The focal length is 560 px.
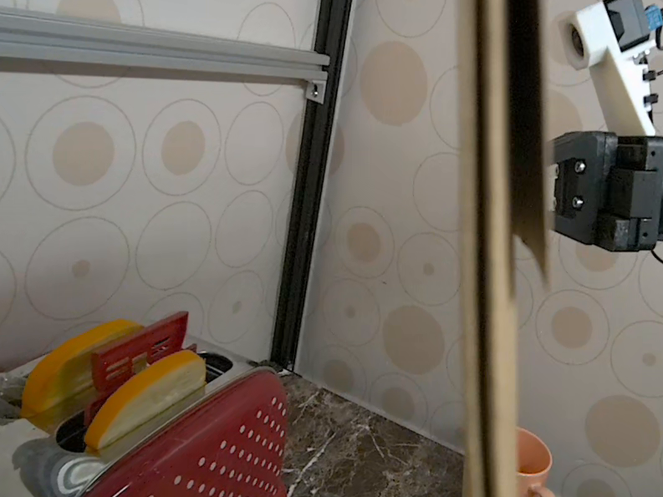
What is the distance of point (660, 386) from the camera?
2.157 ft

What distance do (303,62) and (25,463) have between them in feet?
1.715

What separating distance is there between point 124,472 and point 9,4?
0.348 m

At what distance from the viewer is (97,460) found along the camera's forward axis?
444 millimetres

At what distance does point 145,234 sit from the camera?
0.714 m

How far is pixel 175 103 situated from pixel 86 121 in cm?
9.7

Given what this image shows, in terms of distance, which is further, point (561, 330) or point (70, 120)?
point (561, 330)

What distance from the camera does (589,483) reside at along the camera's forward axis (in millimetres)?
741

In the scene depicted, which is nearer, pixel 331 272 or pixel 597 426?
pixel 597 426

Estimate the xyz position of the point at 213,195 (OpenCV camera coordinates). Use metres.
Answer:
(-0.131, -0.059, 0.777)

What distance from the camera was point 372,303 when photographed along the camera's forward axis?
89.4 centimetres

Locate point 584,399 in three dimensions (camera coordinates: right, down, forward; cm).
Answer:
(35.3, 20.0, 72.3)

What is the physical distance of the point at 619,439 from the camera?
27.68 inches

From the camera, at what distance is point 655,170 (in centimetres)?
29.4

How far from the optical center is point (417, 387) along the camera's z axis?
878 millimetres

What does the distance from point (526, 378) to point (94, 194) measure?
55.7cm

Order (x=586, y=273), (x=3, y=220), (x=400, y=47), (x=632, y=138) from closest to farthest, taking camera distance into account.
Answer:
1. (x=632, y=138)
2. (x=3, y=220)
3. (x=586, y=273)
4. (x=400, y=47)

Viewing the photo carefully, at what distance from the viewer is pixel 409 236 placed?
32.90 inches

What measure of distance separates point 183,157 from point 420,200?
30.1cm

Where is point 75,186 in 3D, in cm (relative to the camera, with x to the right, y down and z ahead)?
(-22.5, -5.3, 63.3)

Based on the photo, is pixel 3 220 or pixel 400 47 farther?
pixel 400 47

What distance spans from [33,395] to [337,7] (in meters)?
0.567

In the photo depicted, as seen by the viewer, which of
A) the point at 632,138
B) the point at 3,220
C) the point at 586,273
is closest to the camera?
the point at 632,138
